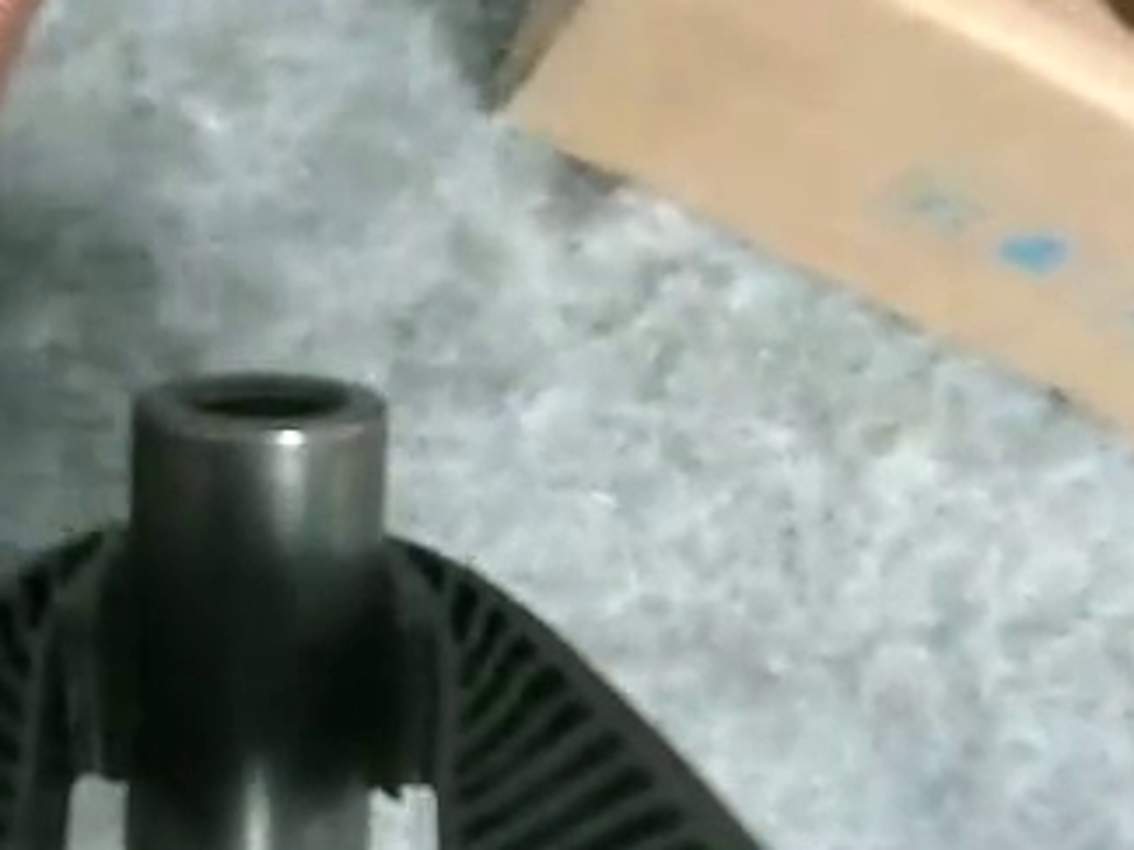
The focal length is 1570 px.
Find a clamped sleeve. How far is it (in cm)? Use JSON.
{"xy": [253, 473], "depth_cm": 10.8}
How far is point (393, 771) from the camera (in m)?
0.114
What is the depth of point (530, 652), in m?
0.109
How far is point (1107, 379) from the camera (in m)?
0.154
